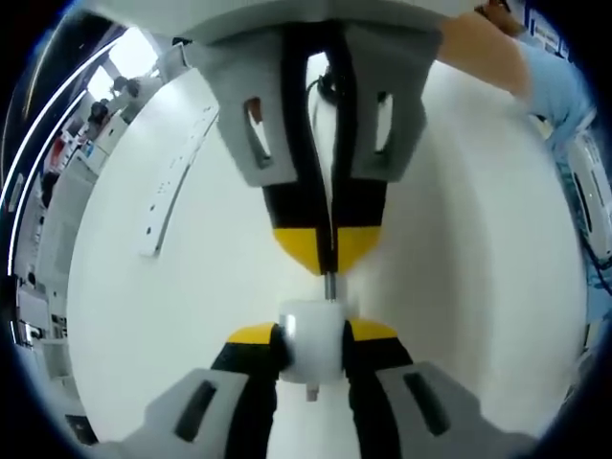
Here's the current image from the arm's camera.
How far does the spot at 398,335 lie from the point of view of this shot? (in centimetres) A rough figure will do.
11 centimetres
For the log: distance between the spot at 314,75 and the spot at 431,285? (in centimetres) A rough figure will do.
32 centimetres
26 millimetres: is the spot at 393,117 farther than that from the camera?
Yes
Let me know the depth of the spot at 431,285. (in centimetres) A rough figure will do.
12 centimetres
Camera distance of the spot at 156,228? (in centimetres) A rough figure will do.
20 centimetres
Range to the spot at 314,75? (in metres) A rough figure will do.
0.25 metres
